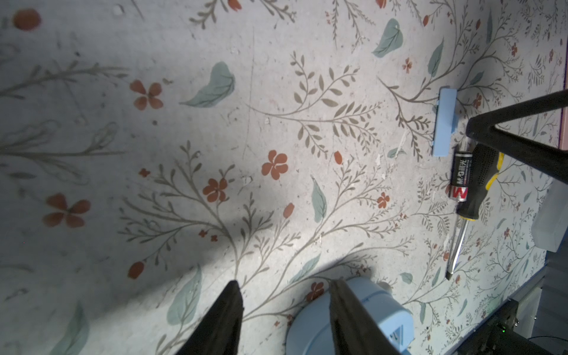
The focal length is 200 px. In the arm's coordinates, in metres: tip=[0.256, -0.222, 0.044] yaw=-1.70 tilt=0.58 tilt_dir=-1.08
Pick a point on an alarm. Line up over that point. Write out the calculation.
Alarm: at (377, 307)
Where the gripper would land: (261, 260)
Gap right in the picture ≈ 0.069 m
Gap up in the picture ≈ -0.034 m
Picture right, in the arm's axes = (cos(yaw), sin(yaw)) = (cos(-1.70), sin(-1.70)) = (-0.129, -0.992)
Picture up, in the arm's axes = (-sin(yaw), cos(yaw)) = (0.992, -0.129)
Move = gap right · picture right + gap up · picture up = 0.069 · (-0.129, -0.992) + (-0.034) · (0.992, -0.129) = (-0.043, -0.064) m
Target = tip + move = (0.256, -0.222) + (-0.043, -0.064) = (0.213, -0.286) m
Distance to move = √((-0.043)² + (-0.064)²) = 0.077 m
Lined up to begin with (within 0.02 m)? 0.077 ≥ 0.02, so no
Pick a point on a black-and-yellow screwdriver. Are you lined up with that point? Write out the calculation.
Black-and-yellow screwdriver: at (473, 190)
Where the gripper would land: (261, 260)
Gap right in the picture ≈ 0.228 m
Gap up in the picture ≈ 0.022 m
Picture right, in the arm's axes = (cos(yaw), sin(yaw)) = (cos(-1.70), sin(-1.70)) = (-0.129, -0.992)
Picture up, in the arm's axes = (-sin(yaw), cos(yaw)) = (0.992, -0.129)
Move = gap right · picture right + gap up · picture up = 0.228 · (-0.129, -0.992) + 0.022 · (0.992, -0.129) = (-0.008, -0.229) m
Target = tip + move = (0.256, -0.222) + (-0.008, -0.229) = (0.248, -0.451) m
Distance to move = √((-0.008)² + (-0.229)²) = 0.229 m
Lined up (within 0.02 m)? 0.229 ≥ 0.02, so no
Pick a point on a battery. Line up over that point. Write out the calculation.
Battery: at (460, 176)
Where the gripper would land: (261, 260)
Gap right in the picture ≈ 0.207 m
Gap up in the picture ≈ 0.036 m
Picture right, in the arm's axes = (cos(yaw), sin(yaw)) = (cos(-1.70), sin(-1.70)) = (-0.129, -0.992)
Picture up, in the arm's axes = (-sin(yaw), cos(yaw)) = (0.992, -0.129)
Move = gap right · picture right + gap up · picture up = 0.207 · (-0.129, -0.992) + 0.036 · (0.992, -0.129) = (0.009, -0.210) m
Target = tip + move = (0.256, -0.222) + (0.009, -0.210) = (0.265, -0.432) m
Distance to move = √(0.009² + (-0.210)²) = 0.210 m
Lined up to begin with (within 0.02 m)? 0.210 ≥ 0.02, so no
